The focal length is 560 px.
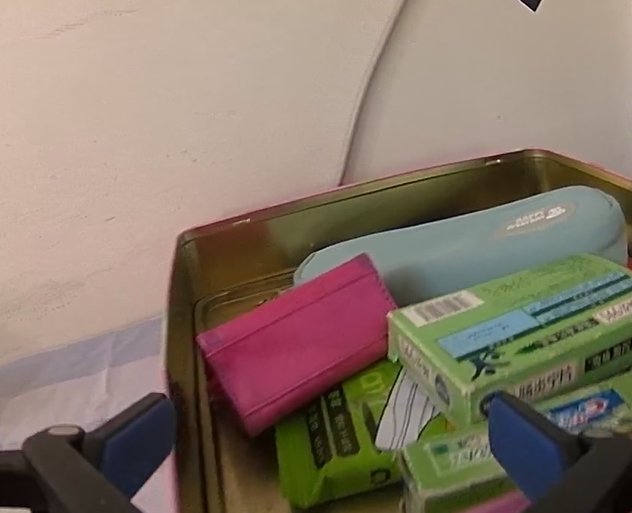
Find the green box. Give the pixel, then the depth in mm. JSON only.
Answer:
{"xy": [531, 343], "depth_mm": 209}

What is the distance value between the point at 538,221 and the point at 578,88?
24.7 cm

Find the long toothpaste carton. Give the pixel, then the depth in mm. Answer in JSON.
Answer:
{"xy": [591, 411], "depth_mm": 182}

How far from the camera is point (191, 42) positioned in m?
0.357

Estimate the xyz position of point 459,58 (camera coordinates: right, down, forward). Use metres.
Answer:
(0.116, -0.162, 0.426)

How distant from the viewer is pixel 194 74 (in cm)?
36.6

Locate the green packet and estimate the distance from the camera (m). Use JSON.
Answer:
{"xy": [335, 449], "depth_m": 0.221}

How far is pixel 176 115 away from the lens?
372mm

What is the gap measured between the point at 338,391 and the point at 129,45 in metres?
0.261

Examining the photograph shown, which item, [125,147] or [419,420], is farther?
[125,147]

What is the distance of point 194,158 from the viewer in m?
0.388

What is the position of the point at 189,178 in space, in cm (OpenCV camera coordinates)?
(-9.0, -5.6, 39.2)

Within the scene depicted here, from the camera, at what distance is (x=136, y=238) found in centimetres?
39.4

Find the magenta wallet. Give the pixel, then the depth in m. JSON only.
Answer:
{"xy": [298, 343], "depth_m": 0.249}

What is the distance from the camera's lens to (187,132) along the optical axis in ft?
1.245

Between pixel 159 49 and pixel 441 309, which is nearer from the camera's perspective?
pixel 441 309

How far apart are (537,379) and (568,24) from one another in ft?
1.279

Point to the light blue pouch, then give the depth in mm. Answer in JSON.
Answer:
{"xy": [462, 246], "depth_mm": 312}

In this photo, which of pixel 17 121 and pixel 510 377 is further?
pixel 17 121

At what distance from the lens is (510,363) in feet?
0.655

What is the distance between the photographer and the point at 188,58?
36.0 centimetres

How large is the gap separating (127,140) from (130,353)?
146mm
